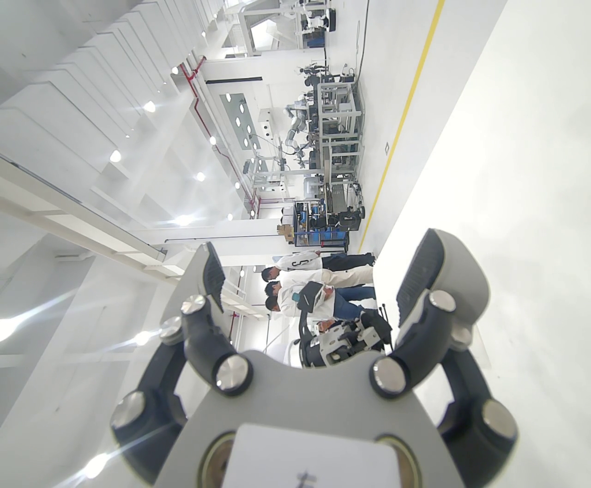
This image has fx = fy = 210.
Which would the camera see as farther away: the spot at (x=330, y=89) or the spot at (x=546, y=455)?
spot at (x=330, y=89)

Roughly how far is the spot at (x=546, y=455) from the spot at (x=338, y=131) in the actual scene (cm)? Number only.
435.8

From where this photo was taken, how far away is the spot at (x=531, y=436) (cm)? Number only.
21.8

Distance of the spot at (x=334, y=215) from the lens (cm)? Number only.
450.7

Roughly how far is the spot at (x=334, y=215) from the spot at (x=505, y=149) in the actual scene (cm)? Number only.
426.8

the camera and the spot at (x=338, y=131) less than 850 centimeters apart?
Yep.

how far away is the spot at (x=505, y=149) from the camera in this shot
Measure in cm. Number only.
24.9

